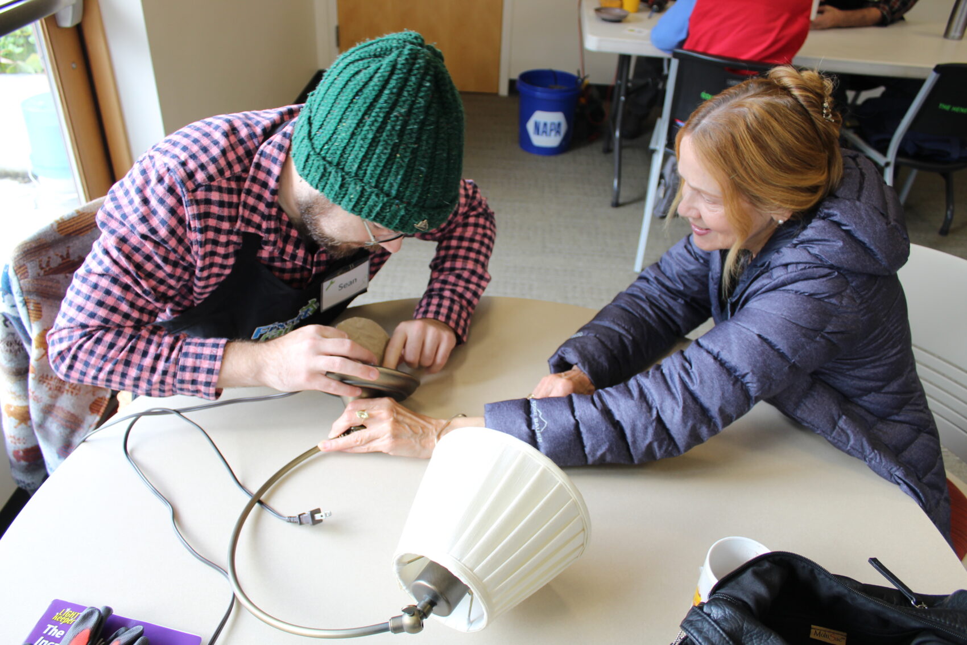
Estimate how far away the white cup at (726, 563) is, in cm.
77.8
